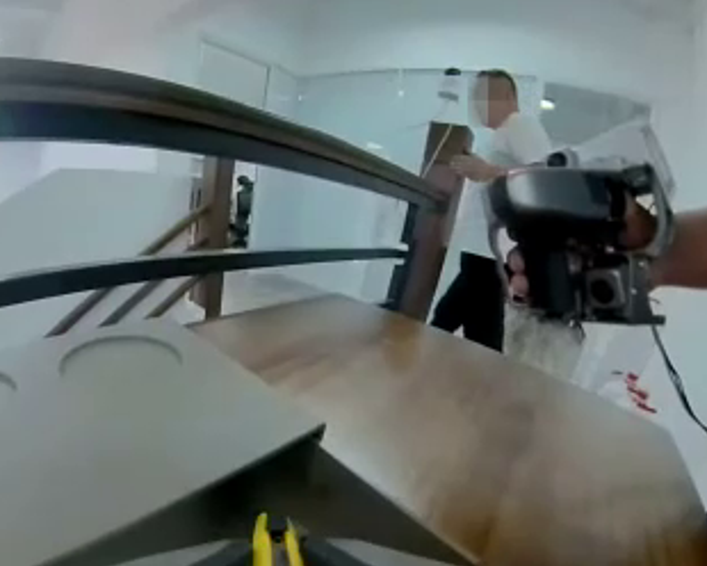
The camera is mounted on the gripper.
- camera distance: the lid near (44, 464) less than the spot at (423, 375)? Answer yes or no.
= Yes
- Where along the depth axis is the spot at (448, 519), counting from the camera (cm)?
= 18.0
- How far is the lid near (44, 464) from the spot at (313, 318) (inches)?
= 16.3
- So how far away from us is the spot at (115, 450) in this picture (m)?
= 0.117
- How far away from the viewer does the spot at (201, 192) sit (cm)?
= 211.5
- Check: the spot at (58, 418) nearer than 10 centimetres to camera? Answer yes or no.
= No
